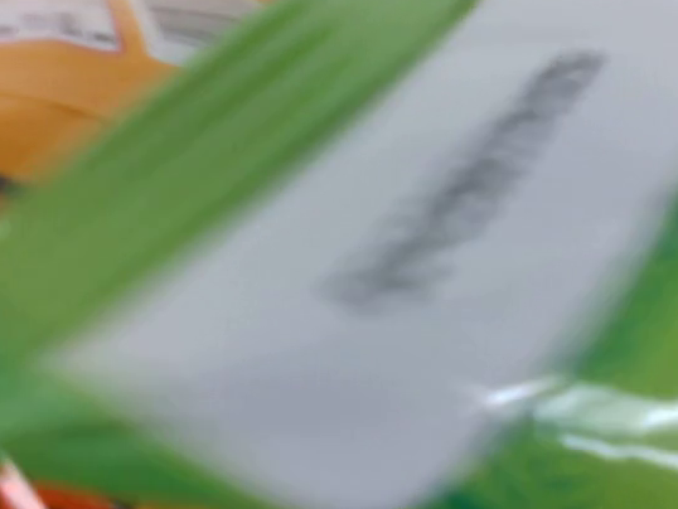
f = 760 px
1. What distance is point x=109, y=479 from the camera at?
That's 97 millimetres.
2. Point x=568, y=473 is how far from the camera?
Close to 96 millimetres.
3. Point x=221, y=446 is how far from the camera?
That's 98 millimetres.
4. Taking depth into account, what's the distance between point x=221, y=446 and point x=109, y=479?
Straight line: 15 millimetres.
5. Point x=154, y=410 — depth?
The depth is 99 millimetres.
